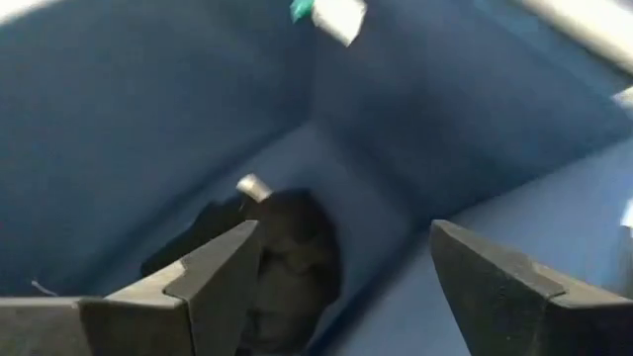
1. Is the black soft garment at (287, 267) to your left, gripper-wise? Reply YES or NO.
YES
2. Tell me whether the jaws would still fall short of the black soft garment at (287, 267) once pushed 9.7 cm along their axis. Reply YES or NO.
YES
